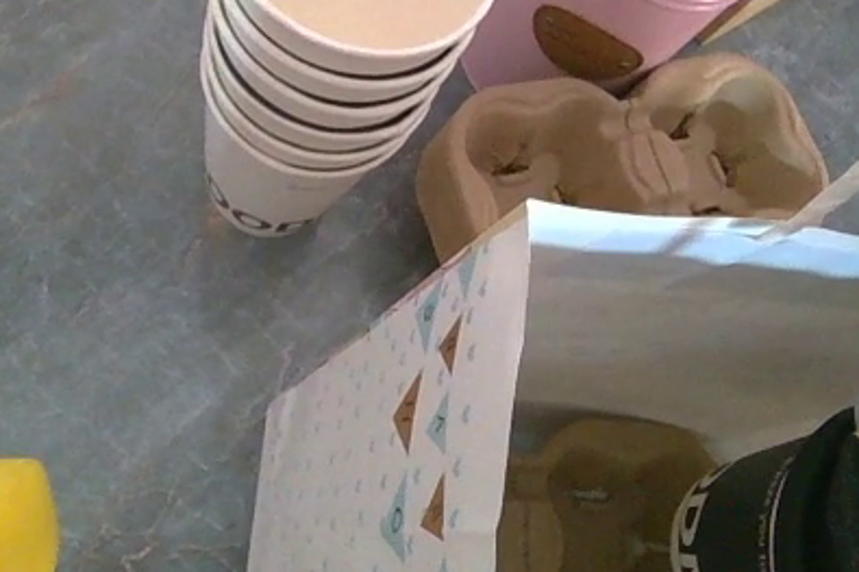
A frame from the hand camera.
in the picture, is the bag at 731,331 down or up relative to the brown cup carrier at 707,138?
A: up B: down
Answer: B: down
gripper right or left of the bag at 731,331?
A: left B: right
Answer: A: left
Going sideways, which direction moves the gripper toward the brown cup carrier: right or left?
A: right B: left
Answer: A: right
